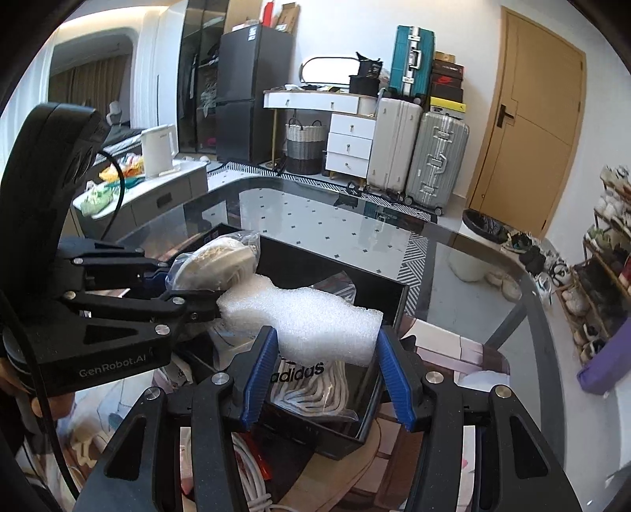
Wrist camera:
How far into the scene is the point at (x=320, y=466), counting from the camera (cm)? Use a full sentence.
The z-distance from the camera to the point at (x=320, y=466) is 12.9 centimetres.
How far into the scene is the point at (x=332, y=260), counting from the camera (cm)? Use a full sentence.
The z-distance from the camera to the point at (x=332, y=260) is 19.2 centimetres.
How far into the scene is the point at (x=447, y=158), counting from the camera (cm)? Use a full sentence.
The z-distance from the camera to the point at (x=447, y=158) is 144.3 centimetres.
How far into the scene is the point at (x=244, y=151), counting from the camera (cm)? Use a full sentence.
The z-distance from the camera to the point at (x=244, y=151) is 204.3 centimetres.
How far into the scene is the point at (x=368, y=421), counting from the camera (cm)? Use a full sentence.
The z-distance from the camera to the point at (x=368, y=421) is 9.7 centimetres.
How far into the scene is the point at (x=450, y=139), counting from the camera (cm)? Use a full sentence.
The z-distance from the camera to the point at (x=450, y=139) is 135.1 centimetres.
